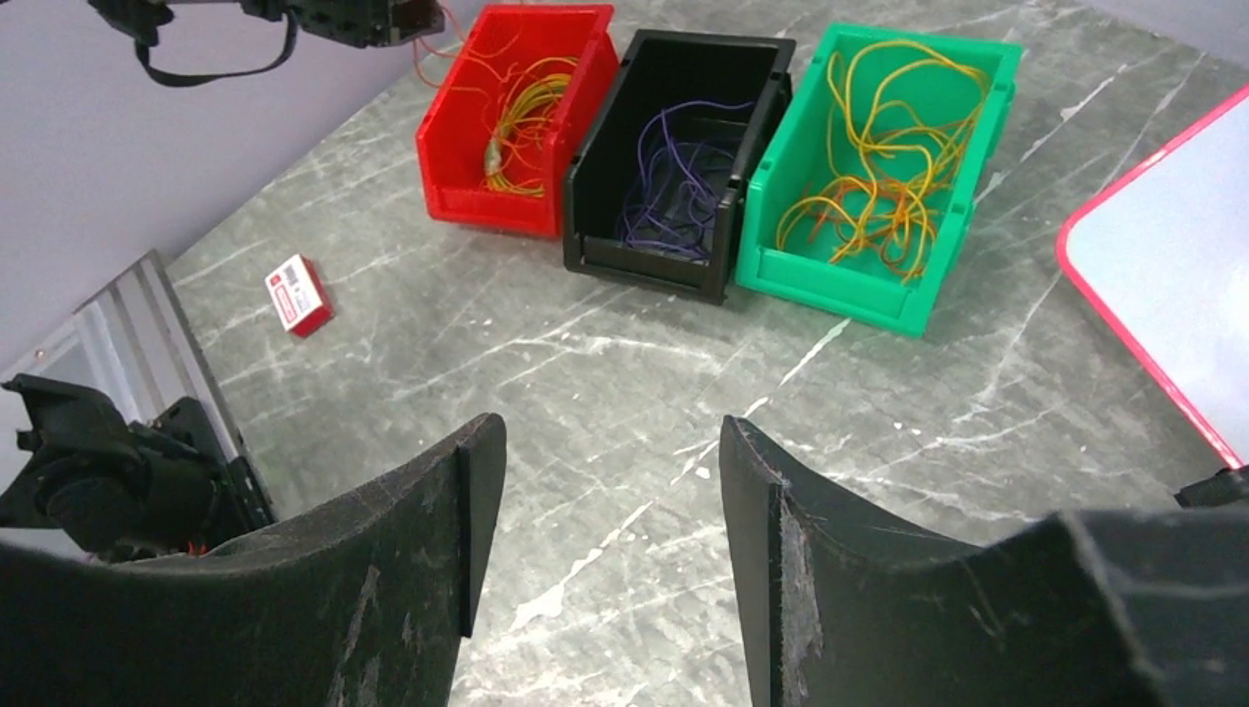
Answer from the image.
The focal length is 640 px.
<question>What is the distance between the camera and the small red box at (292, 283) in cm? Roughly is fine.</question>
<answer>54 centimetres</answer>
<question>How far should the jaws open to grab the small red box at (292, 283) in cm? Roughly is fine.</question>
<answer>5 centimetres</answer>
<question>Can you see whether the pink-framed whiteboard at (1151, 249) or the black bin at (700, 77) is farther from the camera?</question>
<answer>the black bin</answer>
